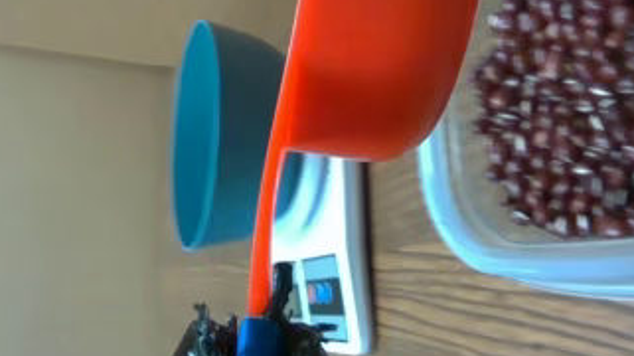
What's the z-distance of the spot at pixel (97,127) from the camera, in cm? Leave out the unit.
117.2
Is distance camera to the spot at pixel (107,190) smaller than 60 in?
yes
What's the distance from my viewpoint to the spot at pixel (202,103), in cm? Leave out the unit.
53.4
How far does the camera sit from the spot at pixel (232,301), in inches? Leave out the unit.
28.2
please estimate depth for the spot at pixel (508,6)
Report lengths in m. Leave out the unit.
0.227
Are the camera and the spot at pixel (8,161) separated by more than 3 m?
no
